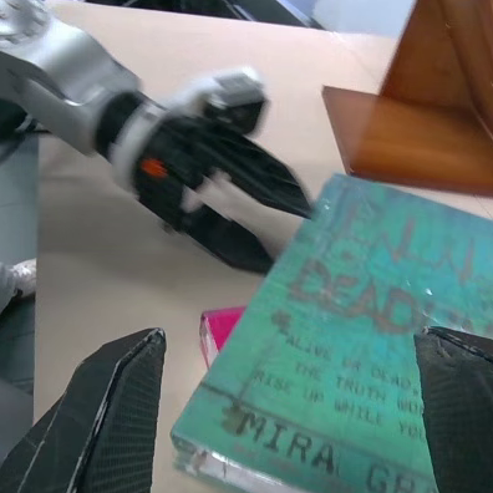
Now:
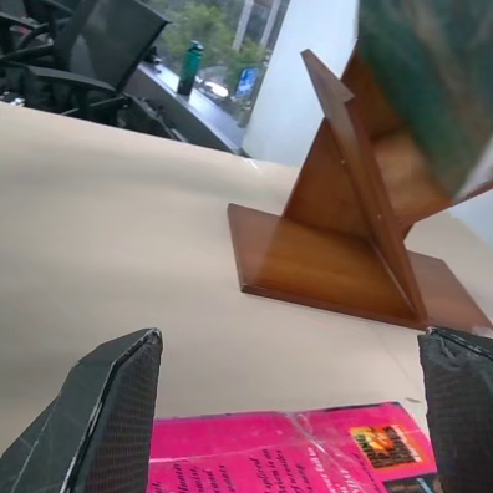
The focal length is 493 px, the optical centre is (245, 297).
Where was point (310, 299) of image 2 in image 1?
[416, 179]
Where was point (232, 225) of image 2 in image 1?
[329, 109]
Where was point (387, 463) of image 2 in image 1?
out of view
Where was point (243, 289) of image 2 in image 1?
[348, 173]
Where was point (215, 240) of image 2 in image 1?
[314, 127]
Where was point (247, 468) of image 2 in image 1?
hidden
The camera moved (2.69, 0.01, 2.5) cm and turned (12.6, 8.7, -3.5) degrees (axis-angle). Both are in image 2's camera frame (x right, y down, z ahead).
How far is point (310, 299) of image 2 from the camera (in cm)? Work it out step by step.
Same point in image 1: (416, 179)
Lens distortion: small
Corrected for the turn = (416, 179) rotated by (-12.6, -8.7, 3.5) degrees = (336, 300)
Disparity in x = 336 - 310 = 26 px
Pixels from centre = 336 - 245 = 91 px
Depth = (focal length · move right - pixels from centre · move ahead) / disparity = (493 · 2.69 - 91 · 2.5) / 26 = (1326.17 - 227.5) / 26 = 1098.67 / 26 = 42.3 cm
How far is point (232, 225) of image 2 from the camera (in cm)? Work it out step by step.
Same point in image 1: (329, 109)
Lens distortion: small
Corrected for the turn = (329, 109) rotated by (-12.6, -8.7, 3.5) degrees = (258, 230)
Disparity in x = 258 - 232 = 26 px
Pixels from centre = 258 - 245 = 13 px
Depth = (focal length · move right - pixels from centre · move ahead) / disparity = (493 · 2.69 - 13 · 2.5) / 26 = (1326.17 - 32.5) / 26 = 1293.67 / 26 = 49.8 cm
